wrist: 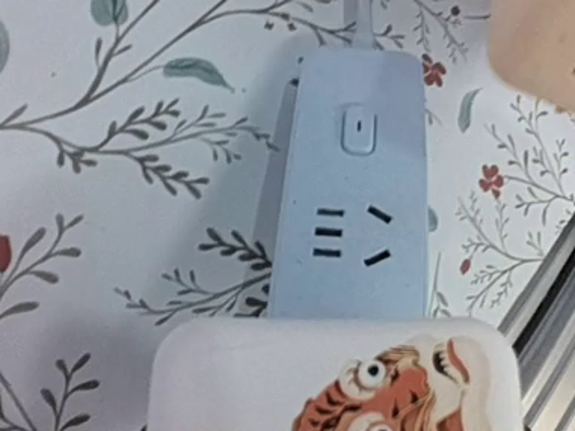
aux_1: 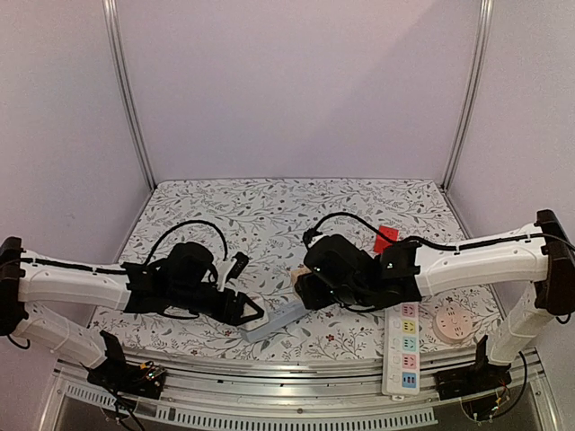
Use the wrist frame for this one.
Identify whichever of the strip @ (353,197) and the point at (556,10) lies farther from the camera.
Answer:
The strip @ (353,197).
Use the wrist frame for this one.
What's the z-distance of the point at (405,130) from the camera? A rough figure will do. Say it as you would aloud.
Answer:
Sixteen centimetres.
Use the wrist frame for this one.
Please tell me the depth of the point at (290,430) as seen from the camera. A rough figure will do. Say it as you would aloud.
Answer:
Seven centimetres.
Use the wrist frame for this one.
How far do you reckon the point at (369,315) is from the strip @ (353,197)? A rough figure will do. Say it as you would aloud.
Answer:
Four centimetres.
